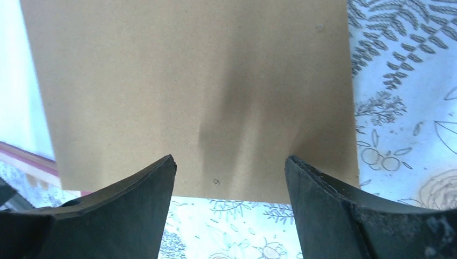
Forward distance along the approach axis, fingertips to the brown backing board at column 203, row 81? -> approx. 0.056 metres
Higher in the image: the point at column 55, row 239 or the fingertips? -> the fingertips
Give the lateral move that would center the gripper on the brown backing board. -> 0.019 metres to the left
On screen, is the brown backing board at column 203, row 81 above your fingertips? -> yes
